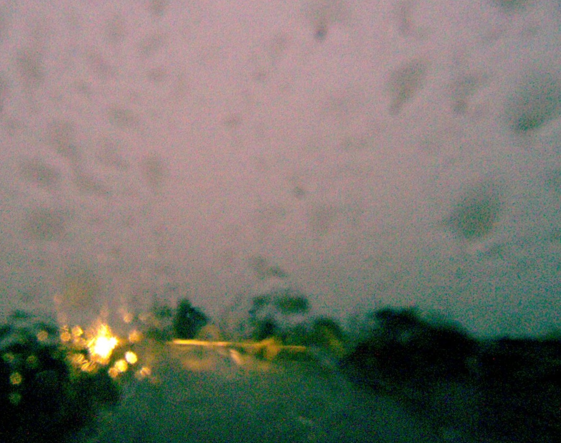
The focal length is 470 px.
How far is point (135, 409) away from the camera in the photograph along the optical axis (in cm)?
934

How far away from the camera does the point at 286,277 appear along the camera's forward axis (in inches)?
114

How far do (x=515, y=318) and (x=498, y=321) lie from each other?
11cm

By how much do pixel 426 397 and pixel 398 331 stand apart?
54.2 ft

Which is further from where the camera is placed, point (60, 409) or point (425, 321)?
point (425, 321)

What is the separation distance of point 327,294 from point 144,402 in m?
9.44

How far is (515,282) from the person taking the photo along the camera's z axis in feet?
8.74

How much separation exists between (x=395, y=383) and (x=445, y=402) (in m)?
2.81

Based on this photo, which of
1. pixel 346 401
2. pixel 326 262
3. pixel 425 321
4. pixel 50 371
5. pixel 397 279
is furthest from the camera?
pixel 425 321

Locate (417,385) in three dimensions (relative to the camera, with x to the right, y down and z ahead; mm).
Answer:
(3501, 4182, 12219)

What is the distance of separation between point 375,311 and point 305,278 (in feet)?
84.7

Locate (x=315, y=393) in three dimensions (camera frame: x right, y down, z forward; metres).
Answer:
(0.88, 4.20, 11.38)

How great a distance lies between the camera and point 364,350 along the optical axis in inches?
745

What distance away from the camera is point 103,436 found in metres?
6.94

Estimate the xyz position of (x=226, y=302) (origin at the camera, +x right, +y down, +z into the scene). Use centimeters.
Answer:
(-34, 49, 292)

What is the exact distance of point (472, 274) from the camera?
8.76 feet

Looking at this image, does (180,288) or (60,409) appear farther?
(60,409)

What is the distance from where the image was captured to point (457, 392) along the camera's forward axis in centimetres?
1117

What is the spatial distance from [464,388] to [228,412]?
19.4 ft

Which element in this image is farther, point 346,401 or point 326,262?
point 346,401

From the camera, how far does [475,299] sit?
110 inches

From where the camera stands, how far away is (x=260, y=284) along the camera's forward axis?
2.85m

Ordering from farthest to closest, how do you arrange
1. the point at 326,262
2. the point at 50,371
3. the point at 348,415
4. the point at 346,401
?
1. the point at 50,371
2. the point at 346,401
3. the point at 348,415
4. the point at 326,262
